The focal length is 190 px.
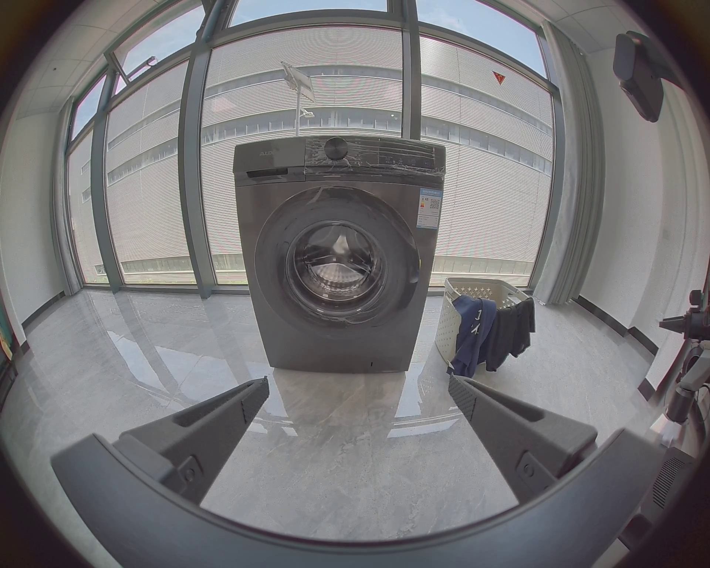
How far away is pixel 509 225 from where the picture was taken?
4.283 feet

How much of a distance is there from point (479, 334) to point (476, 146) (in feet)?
4.308

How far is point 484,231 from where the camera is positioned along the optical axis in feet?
4.354

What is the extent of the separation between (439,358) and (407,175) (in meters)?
0.803

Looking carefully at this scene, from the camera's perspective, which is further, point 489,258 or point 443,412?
point 489,258

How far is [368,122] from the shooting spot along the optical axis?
3.198ft

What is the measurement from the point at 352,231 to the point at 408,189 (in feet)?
0.626

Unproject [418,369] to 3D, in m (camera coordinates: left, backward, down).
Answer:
(-0.284, -0.790, 0.380)

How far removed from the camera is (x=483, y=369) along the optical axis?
753 mm

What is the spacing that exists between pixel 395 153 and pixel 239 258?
4.403 ft

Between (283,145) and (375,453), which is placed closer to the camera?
(283,145)

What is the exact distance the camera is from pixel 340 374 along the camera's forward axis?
75.9 centimetres

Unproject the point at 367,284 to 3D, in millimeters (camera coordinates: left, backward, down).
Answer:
(-39, -595, 2)

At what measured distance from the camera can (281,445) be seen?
1.548 feet

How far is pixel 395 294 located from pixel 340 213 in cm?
29.8

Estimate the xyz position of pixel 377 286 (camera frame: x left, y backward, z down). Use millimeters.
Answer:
(-72, -597, 9)

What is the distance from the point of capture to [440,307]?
129.1 cm

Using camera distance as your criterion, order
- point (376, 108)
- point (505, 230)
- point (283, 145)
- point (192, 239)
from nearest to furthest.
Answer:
point (283, 145), point (376, 108), point (192, 239), point (505, 230)

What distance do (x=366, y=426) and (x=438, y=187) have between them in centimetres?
77.4

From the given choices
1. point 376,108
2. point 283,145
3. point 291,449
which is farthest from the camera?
point 376,108

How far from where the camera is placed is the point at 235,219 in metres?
1.205

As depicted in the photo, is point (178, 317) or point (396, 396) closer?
point (396, 396)

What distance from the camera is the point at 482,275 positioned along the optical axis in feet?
4.902
